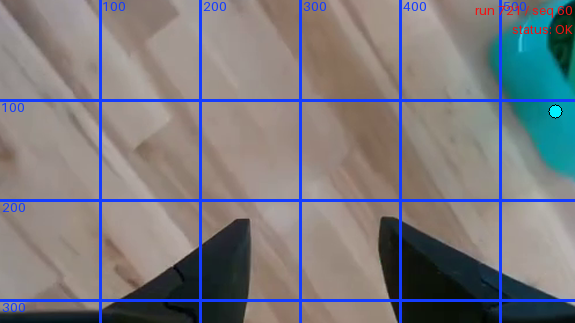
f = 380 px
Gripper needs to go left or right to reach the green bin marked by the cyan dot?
Right.
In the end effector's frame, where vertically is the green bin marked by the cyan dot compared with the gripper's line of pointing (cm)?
1.3 centimetres up.
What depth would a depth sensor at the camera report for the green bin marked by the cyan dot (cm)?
About 20.8 centimetres.
